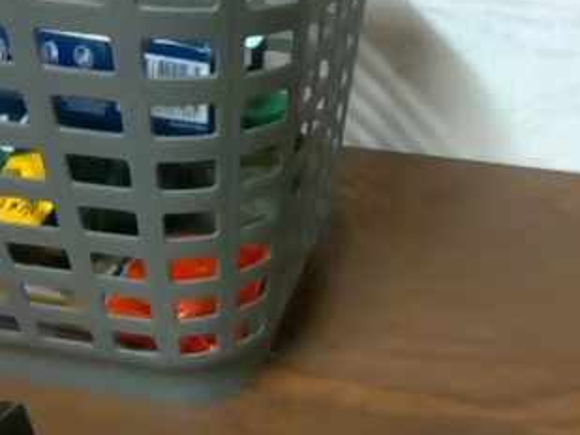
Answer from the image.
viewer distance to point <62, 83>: 0.220m
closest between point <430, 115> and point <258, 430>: point <258, 430>
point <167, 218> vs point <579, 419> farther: point <579, 419>
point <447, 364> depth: 0.347m
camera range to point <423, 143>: 0.610m
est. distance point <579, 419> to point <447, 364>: 0.078m
